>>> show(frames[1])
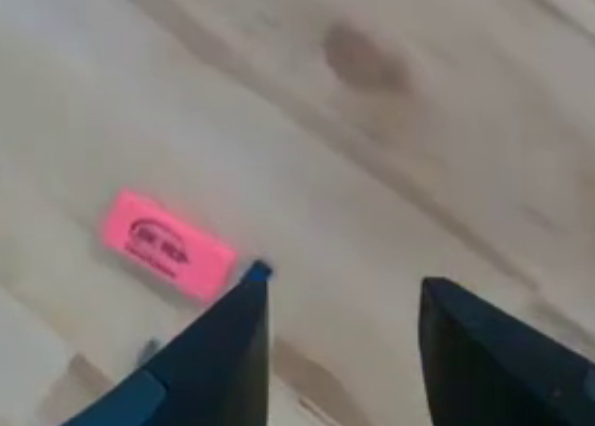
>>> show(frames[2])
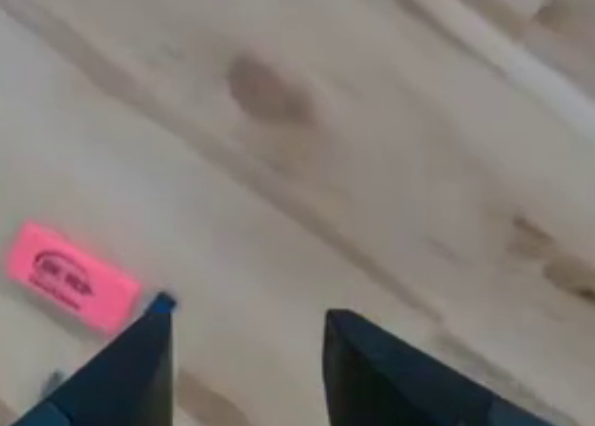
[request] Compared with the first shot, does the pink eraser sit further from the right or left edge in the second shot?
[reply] Right
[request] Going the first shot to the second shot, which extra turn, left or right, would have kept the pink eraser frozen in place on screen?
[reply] Left
